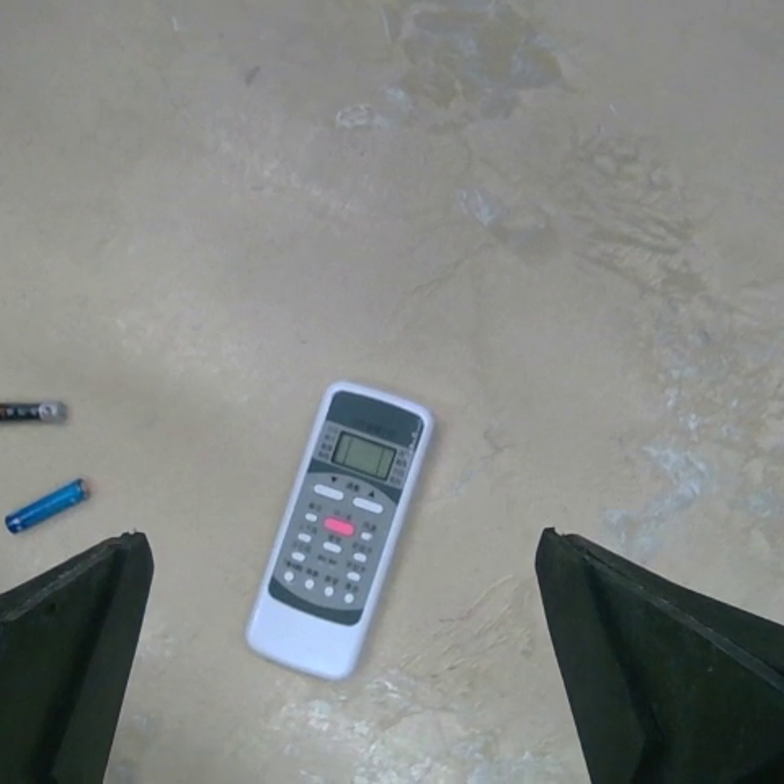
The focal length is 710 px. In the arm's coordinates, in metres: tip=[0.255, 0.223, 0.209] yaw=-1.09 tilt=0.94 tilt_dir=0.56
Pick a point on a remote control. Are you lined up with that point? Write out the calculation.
Remote control: pixel (371, 432)
Going straight down, the gripper lands at: (391, 506)
Gap right in the picture: about -0.009 m
Gap up in the picture: about 0.034 m
Picture right, in the arm's axes = (cos(yaw), sin(yaw)) = (cos(-1.09), sin(-1.09)) = (0.462, -0.887)
Picture up, in the arm's axes = (-sin(yaw), cos(yaw)) = (0.887, 0.462)
Move = gap right * picture right + gap up * picture up = -0.009 * (0.462, -0.887) + 0.034 * (0.887, 0.462) = (0.026, 0.024) m
Goal = tip + move = (0.255, 0.223) + (0.026, 0.024) = (0.281, 0.247) m
Length of the move = sqrt(0.026^2 + 0.024^2) = 0.035 m
Lined up (within 0.02 m)? 0.035 >= 0.02, so no
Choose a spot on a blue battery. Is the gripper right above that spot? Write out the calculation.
Blue battery: pixel (72, 494)
Going straight down, the gripper lands at: (391, 506)
Gap right in the picture: about -0.157 m
Gap up in the picture: about 0.005 m
Picture right, in the arm's axes = (cos(yaw), sin(yaw)) = (cos(-1.09), sin(-1.09)) = (0.462, -0.887)
Picture up, in the arm's axes = (-sin(yaw), cos(yaw)) = (0.887, 0.462)
Move = gap right * picture right + gap up * picture up = -0.157 * (0.462, -0.887) + 0.005 * (0.887, 0.462) = (-0.068, 0.142) m
Goal = tip + move = (0.255, 0.223) + (-0.068, 0.142) = (0.187, 0.365) m
Length of the move = sqrt((-0.068)^2 + 0.142^2) = 0.157 m
Lined up (within 0.02 m)? 0.157 >= 0.02, so no
